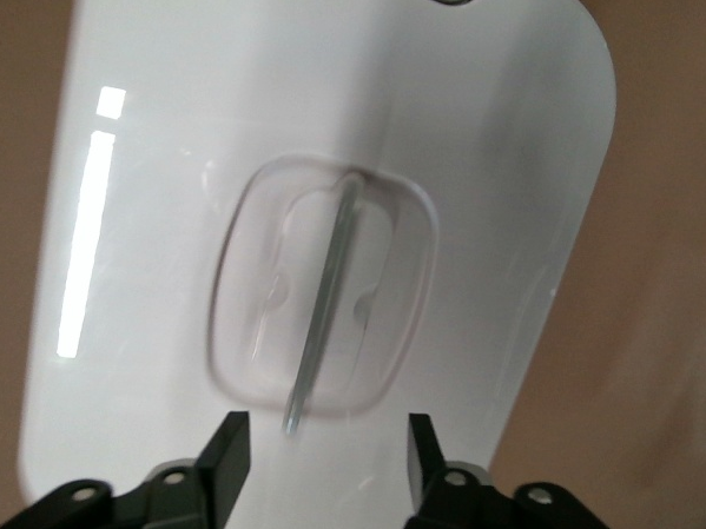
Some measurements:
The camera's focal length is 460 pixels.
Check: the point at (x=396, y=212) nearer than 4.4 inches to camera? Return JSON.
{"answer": false}
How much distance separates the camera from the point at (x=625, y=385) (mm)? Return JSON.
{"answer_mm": 403}
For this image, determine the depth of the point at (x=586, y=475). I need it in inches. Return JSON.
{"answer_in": 16.5}
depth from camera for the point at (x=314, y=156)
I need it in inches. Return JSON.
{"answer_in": 9.6}
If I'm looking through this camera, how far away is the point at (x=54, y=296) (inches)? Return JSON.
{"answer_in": 9.7}
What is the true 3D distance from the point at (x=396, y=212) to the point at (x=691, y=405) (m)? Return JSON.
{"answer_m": 0.371}
